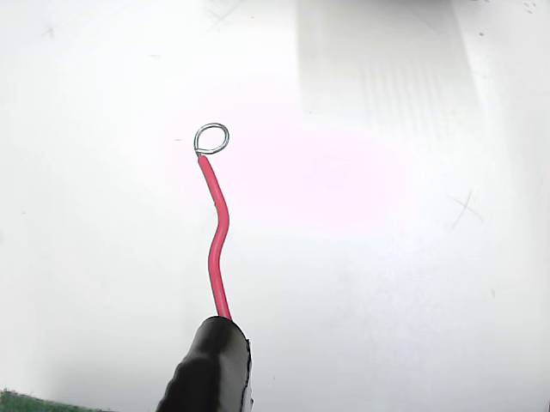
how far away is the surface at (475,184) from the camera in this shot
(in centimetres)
26.5 centimetres
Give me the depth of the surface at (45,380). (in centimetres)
22.9 centimetres
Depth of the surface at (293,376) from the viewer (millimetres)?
231 millimetres
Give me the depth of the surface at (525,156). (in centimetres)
27.1 centimetres
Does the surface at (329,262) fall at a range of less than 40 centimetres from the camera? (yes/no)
yes
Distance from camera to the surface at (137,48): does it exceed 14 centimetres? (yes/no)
yes
